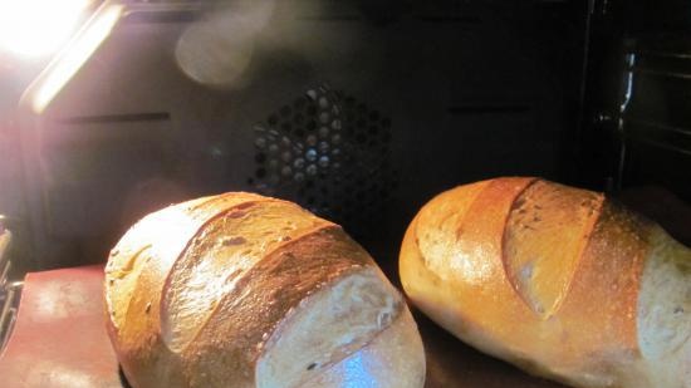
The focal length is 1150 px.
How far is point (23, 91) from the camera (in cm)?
81.8
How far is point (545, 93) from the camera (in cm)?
94.3
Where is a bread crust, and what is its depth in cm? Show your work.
Location: (229, 289)
Edge pixels: (108, 304), (380, 271)
Size in pixels = √((380 - 108)² + (304 - 271)²) = 274 px
Actual size ≈ 16.9 cm
Distance = focal length × actual size / size in pixels = 1150 × 16.9 / 274 = 70.9 cm
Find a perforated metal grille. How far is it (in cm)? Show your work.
Location: (327, 157)
Edge pixels: (260, 122), (390, 191)
Size in pixels = √((390 - 260)² + (191 - 122)²) = 147 px
Actual size ≈ 11.3 cm
Distance = focal length × actual size / size in pixels = 1150 × 11.3 / 147 = 88.4 cm
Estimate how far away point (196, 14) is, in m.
0.825
